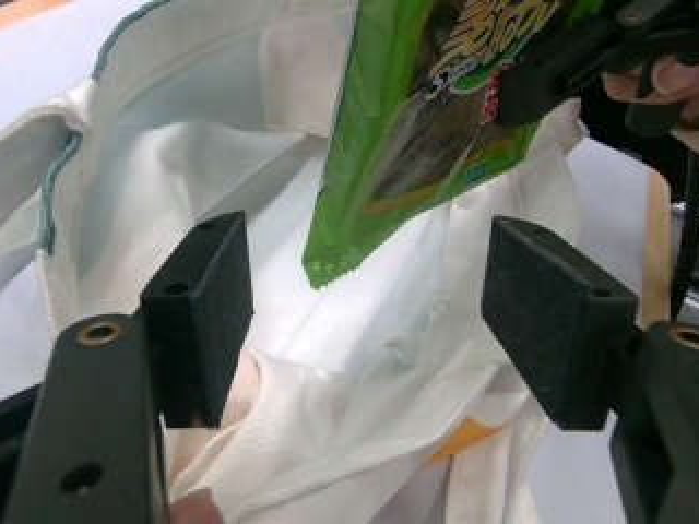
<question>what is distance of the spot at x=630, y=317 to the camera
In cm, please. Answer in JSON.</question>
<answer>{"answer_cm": 7.7}</answer>
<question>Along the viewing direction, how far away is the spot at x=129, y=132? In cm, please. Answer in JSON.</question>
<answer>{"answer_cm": 18.7}</answer>
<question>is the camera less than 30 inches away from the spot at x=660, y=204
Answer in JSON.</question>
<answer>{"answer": true}</answer>
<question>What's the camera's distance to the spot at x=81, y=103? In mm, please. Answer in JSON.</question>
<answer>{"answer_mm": 135}</answer>
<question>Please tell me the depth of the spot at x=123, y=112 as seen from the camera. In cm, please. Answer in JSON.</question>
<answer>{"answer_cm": 18.3}</answer>
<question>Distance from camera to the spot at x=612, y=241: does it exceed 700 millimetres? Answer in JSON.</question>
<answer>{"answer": false}</answer>
